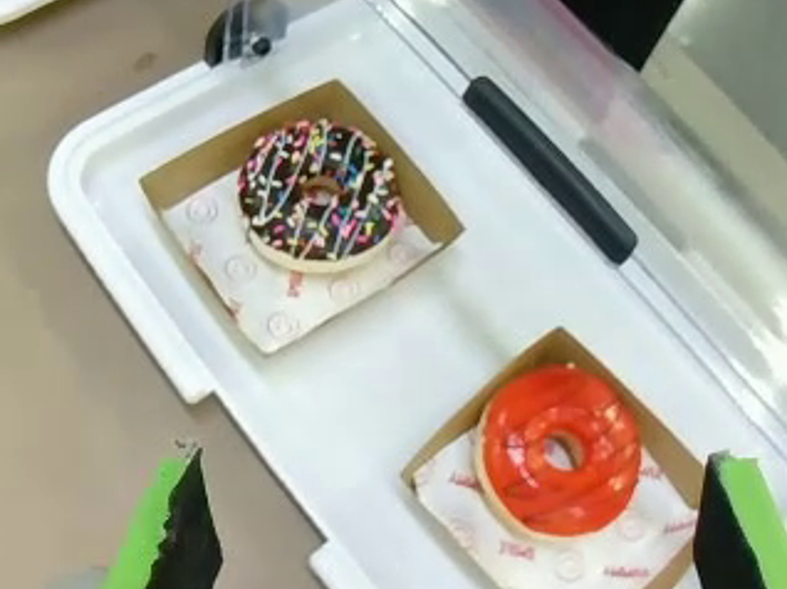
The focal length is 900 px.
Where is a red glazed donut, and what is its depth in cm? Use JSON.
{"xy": [565, 409], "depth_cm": 46.7}
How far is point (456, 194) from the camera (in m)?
0.56
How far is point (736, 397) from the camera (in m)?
0.33
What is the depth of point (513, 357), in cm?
51.4
